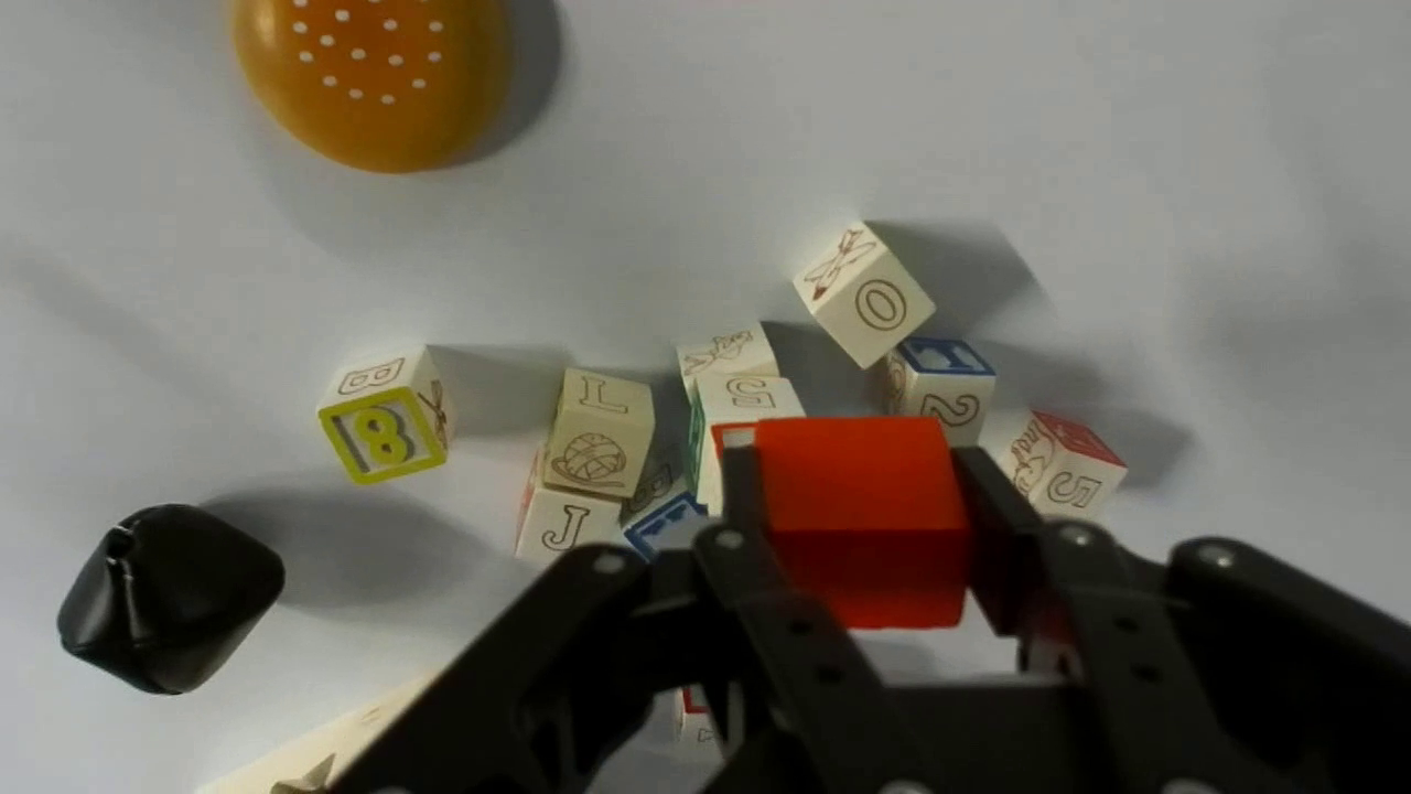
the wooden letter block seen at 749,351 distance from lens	0.271m
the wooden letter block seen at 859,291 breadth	0.038m
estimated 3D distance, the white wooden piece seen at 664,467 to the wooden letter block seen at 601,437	0.042m
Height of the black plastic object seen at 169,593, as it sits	0.055m
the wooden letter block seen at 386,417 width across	0.040m
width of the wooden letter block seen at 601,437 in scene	0.032m
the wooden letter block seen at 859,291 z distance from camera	0.255m
